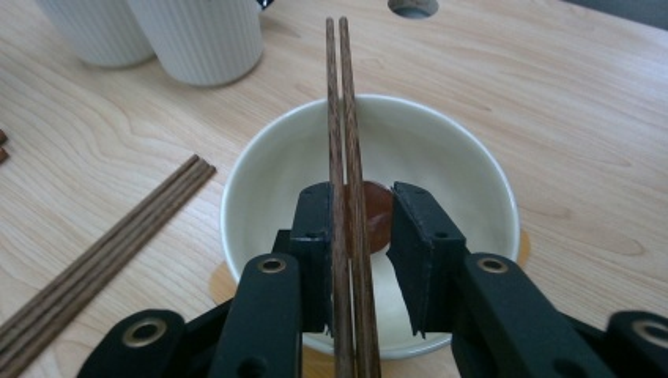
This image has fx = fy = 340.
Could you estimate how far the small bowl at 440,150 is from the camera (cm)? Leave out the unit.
17.1
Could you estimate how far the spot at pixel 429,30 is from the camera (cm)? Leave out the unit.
31.2
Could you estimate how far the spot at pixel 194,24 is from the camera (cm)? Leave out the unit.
22.6
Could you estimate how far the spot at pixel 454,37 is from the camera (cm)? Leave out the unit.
30.7
